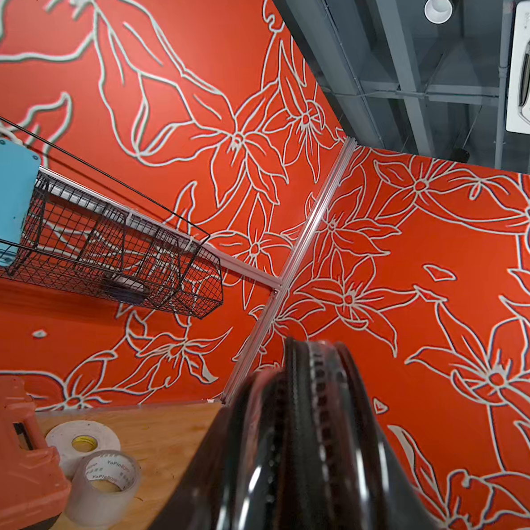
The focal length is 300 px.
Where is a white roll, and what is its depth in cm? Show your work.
Pixel: (95, 508)
Endpoints: (72, 479), (130, 500)
Apparent span = sqrt((130 - 72)^2 + (500 - 479)^2) = 62 px
Real span ≈ 8.8 cm
Distance from the camera = focal length * real span / apparent span = 300 * 8.8 / 62 = 42.6 cm
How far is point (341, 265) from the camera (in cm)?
97.3
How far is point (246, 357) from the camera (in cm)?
102.1
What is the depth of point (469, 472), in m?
0.662
